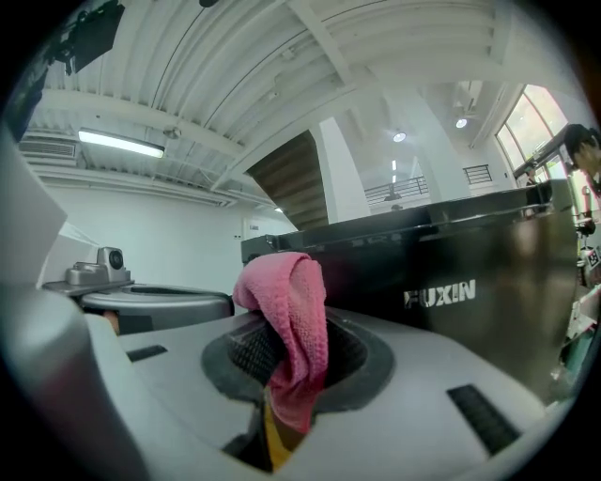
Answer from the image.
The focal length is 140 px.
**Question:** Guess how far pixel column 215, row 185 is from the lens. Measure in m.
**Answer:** 2.41

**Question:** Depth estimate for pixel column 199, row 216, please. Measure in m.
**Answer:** 2.74

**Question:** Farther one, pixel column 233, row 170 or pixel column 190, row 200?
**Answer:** pixel column 190, row 200

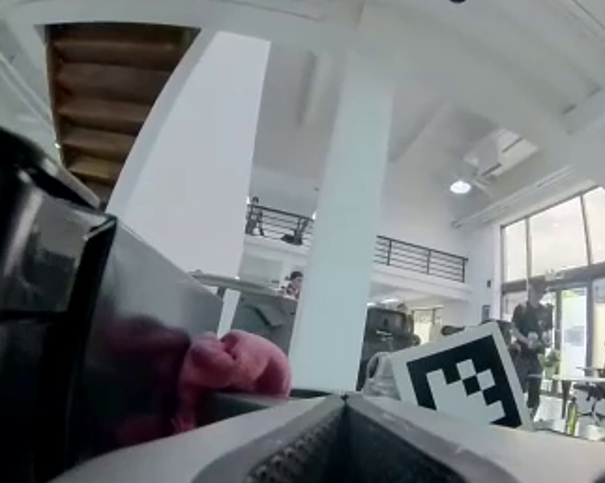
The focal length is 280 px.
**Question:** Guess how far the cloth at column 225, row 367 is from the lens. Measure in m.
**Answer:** 0.16

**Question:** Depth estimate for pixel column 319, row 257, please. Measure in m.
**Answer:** 0.92

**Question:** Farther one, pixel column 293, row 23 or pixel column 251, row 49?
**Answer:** pixel column 251, row 49

